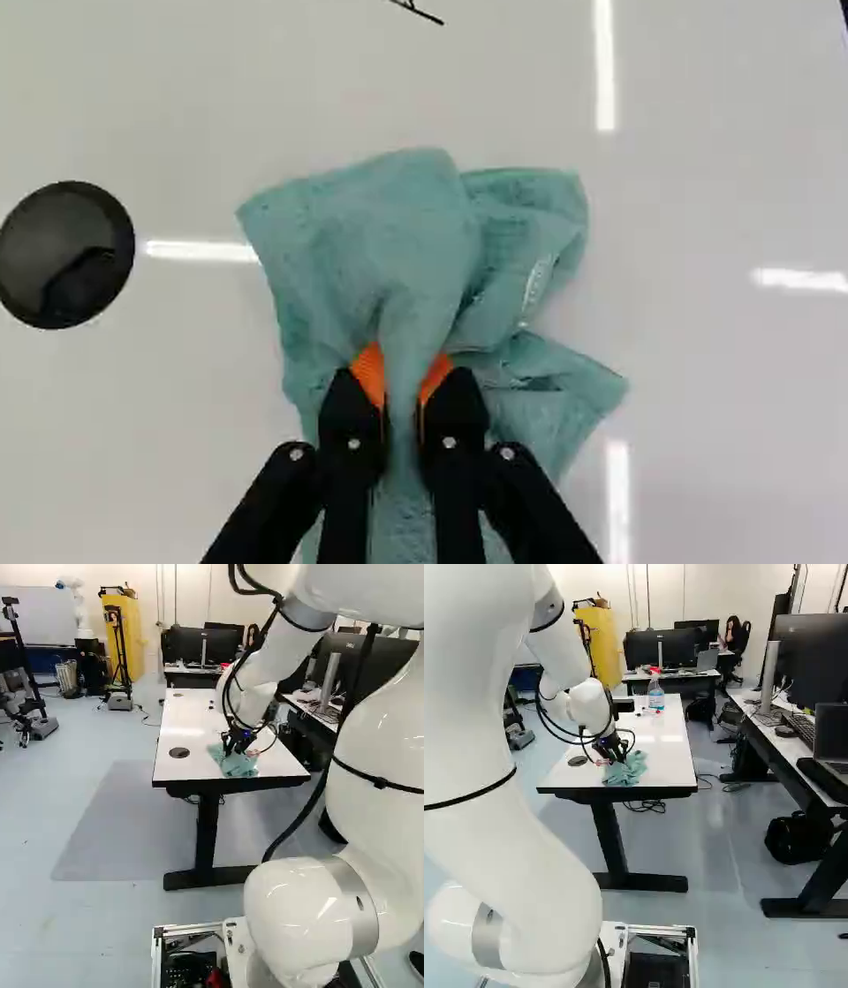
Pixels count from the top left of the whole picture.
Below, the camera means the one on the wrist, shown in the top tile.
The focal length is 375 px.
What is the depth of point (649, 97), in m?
0.231
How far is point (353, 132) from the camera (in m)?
0.230
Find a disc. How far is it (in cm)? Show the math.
Pixel: (61, 257)
Opposite edges: (7, 310), (116, 201)
Size in pixels = sqrt((116 - 7)^2 + (310 - 201)^2) = 154 px
True size: about 9.0 cm
Distance = focal length * true size / size in pixels = 375 * 9.0 / 154 = 21.9 cm
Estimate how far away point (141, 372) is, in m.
0.212
